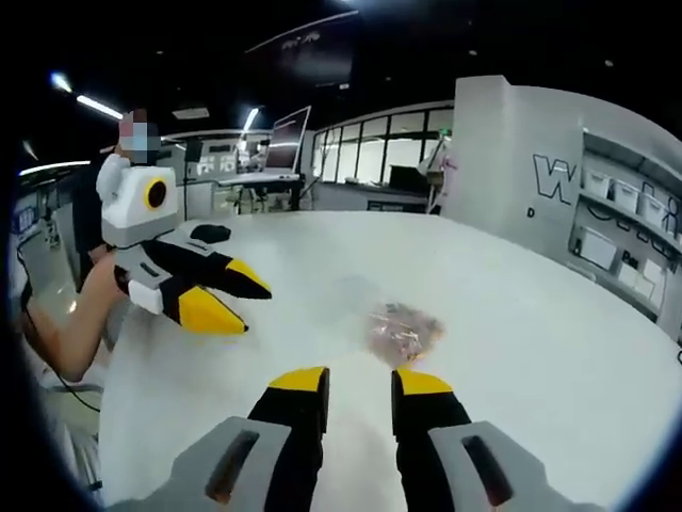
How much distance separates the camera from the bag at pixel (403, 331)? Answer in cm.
Its depth is about 23.5 centimeters.

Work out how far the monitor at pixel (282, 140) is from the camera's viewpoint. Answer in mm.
The monitor at pixel (282, 140) sits about 740 millimeters away.

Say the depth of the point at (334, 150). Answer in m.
About 5.063 meters.

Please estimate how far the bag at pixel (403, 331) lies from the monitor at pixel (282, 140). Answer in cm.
~81.9 centimeters

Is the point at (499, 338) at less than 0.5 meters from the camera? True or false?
True.

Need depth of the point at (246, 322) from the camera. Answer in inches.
Depth: 8.5 inches.

